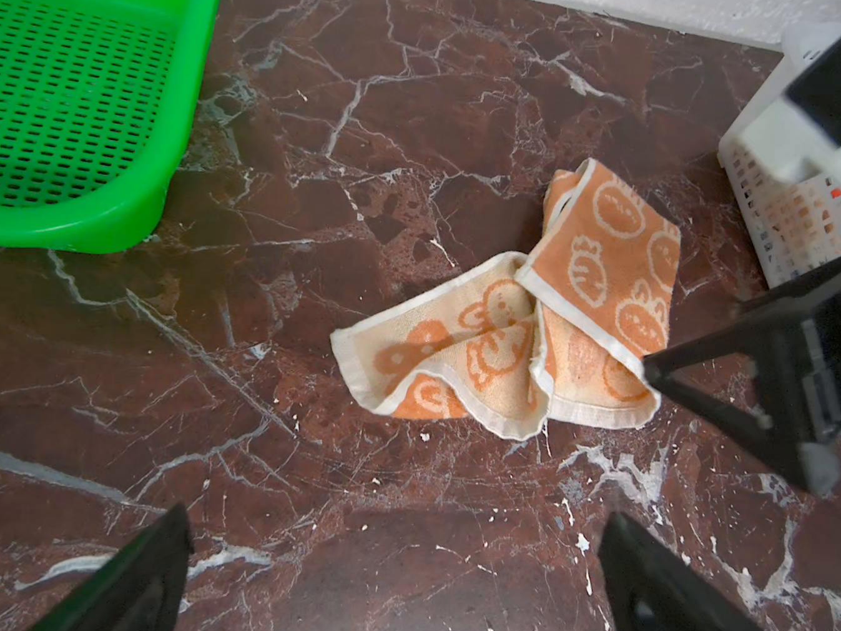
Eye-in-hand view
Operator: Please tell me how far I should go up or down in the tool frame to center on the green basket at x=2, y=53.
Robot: up 9.9cm
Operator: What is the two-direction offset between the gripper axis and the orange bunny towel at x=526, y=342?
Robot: right 10.1cm, down 7.8cm
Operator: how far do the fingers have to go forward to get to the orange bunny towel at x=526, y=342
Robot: 19.9cm
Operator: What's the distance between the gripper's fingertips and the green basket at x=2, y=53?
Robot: 40.2cm
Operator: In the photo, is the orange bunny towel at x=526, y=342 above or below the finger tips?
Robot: above
